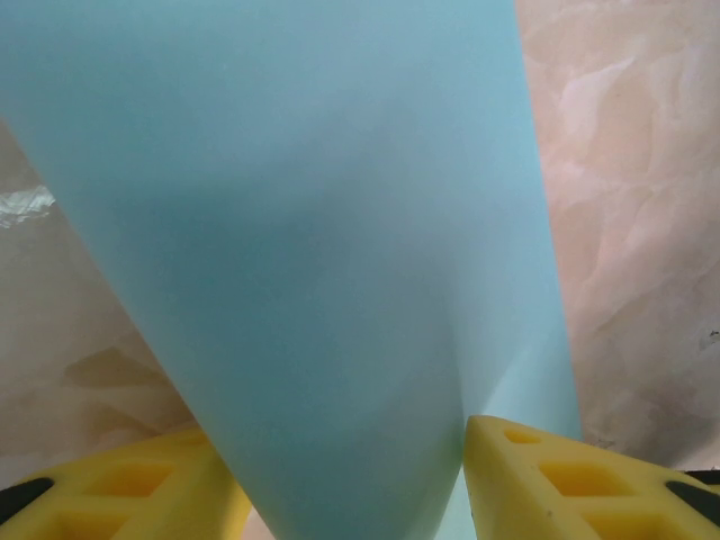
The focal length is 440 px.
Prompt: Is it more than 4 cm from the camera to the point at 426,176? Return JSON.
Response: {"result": true}

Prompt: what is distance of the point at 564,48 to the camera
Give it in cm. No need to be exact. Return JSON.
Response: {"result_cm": 9}

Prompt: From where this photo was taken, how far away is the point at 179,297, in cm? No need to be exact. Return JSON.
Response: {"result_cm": 6}

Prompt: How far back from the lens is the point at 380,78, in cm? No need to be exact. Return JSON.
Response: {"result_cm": 7}

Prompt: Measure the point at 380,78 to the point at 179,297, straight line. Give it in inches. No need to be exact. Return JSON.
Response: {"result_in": 2}

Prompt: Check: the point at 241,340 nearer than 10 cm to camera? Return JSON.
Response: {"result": true}

